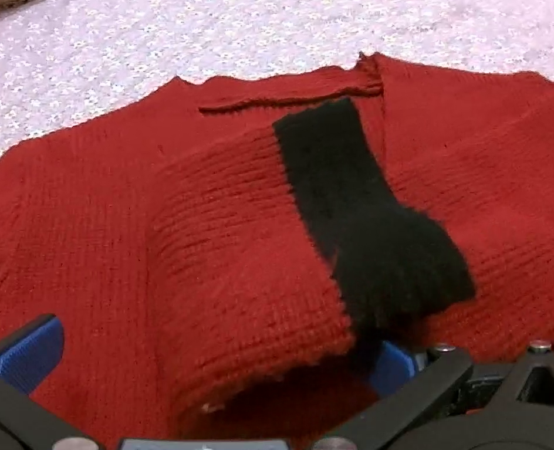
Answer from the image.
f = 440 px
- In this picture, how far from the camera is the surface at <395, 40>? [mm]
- 345 mm
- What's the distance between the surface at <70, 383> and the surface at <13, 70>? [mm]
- 326 mm
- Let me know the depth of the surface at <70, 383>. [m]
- 0.158 m
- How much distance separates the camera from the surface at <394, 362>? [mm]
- 108 mm
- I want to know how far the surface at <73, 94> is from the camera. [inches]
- 12.1 in
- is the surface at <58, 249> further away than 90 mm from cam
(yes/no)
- yes
